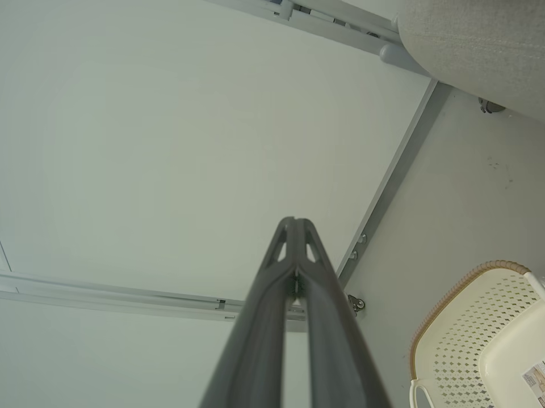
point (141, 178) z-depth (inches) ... 32.4
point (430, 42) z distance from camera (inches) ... 13.1
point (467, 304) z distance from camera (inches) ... 16.9
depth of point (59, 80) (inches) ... 26.8
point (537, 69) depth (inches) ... 7.7
